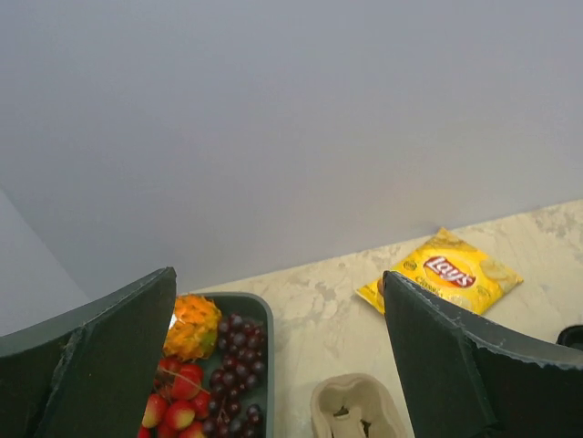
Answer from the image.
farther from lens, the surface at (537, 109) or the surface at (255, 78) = The surface at (537, 109)
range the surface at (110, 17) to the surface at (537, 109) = 25.4 in
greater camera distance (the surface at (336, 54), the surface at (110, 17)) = The surface at (336, 54)
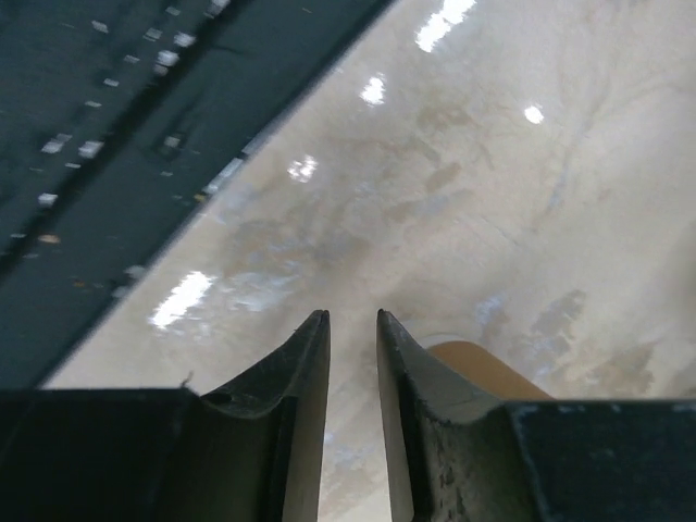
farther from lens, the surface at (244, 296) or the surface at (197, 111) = The surface at (244, 296)
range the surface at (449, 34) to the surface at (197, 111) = 4.2 in
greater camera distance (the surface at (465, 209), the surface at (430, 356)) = The surface at (465, 209)
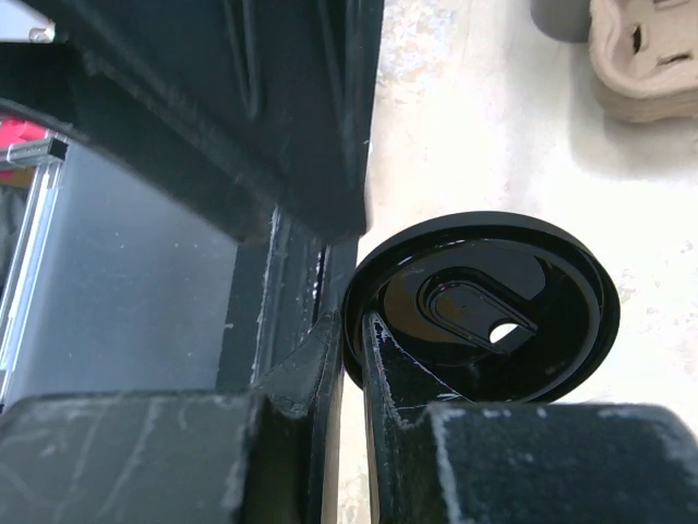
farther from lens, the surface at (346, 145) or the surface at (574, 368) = The surface at (574, 368)
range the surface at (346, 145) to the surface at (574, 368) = 4.4 in
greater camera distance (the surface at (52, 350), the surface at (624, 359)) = The surface at (52, 350)
